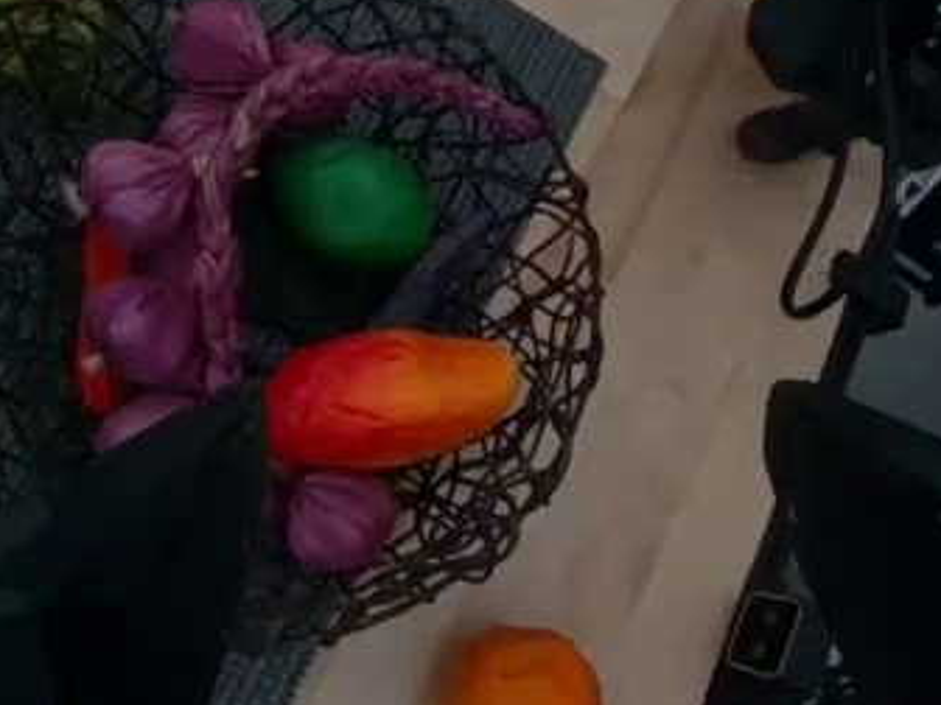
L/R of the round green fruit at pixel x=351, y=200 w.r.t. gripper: Left
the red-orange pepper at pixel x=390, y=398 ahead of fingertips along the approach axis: 0.247 metres
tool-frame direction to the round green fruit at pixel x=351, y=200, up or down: Down
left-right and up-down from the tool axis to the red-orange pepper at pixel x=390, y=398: Left: 0.035 metres, then down: 0.128 metres
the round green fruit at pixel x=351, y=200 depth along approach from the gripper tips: 0.325 metres
